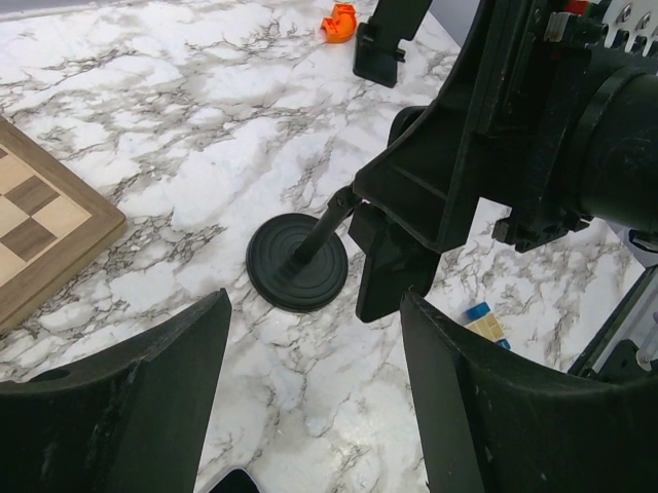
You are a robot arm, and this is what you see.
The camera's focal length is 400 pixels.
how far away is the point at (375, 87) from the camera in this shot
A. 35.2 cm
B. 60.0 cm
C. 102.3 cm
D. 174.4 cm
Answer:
B. 60.0 cm
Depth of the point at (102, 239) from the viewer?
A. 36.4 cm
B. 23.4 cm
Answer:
A. 36.4 cm
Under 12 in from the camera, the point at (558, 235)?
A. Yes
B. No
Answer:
A. Yes
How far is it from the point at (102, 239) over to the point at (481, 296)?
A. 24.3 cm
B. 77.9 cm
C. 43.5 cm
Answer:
C. 43.5 cm
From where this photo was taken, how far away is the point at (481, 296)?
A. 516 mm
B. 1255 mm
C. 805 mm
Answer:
A. 516 mm
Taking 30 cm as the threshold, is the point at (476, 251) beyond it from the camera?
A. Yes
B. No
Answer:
A. Yes
